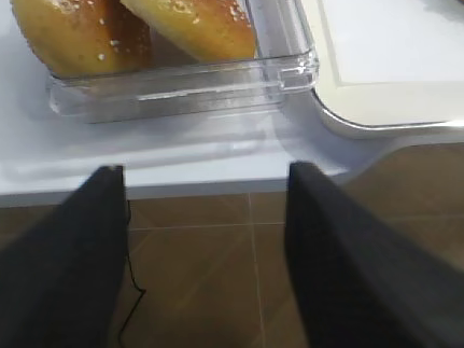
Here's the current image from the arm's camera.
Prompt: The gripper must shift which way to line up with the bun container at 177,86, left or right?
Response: left

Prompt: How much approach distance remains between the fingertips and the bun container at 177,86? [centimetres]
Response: 13.3 centimetres

